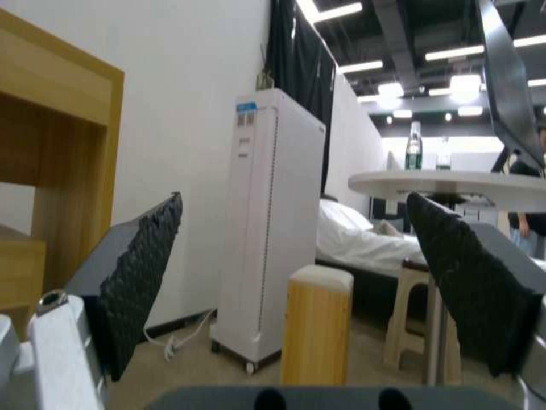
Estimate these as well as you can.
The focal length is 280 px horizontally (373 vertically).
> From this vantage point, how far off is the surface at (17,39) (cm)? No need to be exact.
about 46 cm
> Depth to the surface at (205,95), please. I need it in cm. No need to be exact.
about 167 cm
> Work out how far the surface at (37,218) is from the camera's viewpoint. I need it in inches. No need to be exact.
about 29 in
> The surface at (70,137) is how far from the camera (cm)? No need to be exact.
about 65 cm
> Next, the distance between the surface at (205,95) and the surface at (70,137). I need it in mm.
about 1080 mm
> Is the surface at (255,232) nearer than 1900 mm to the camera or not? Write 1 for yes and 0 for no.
1
